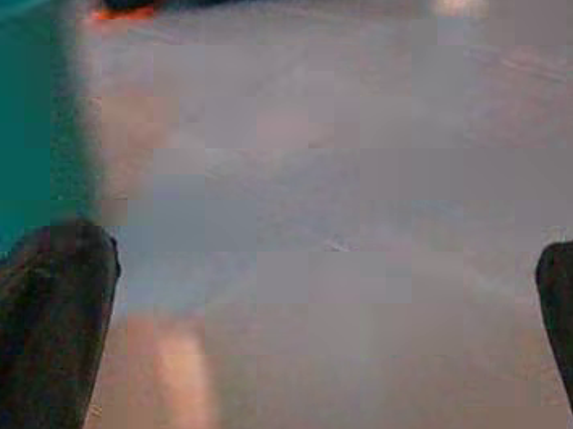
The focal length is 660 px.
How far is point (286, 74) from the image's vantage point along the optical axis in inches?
16.76

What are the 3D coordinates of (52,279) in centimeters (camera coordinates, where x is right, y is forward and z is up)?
(-2.7, 7.6, -0.8)

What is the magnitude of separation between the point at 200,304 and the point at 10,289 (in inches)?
6.16

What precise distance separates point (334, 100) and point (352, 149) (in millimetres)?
65

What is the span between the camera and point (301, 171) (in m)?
0.311

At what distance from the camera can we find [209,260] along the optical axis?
0.822 feet

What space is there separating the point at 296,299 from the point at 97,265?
0.470 ft

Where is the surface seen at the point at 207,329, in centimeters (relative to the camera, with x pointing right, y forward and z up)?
(-2.6, 21.4, -3.8)

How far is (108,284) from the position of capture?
0.315ft

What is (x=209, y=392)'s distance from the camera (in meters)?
0.189

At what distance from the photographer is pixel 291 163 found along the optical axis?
318 millimetres

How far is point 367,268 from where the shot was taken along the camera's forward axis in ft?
0.796

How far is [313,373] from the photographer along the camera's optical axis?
19.6 cm

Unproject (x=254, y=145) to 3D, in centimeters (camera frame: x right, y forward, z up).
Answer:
(-1.7, 33.8, 3.5)

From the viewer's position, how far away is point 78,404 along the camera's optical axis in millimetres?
82
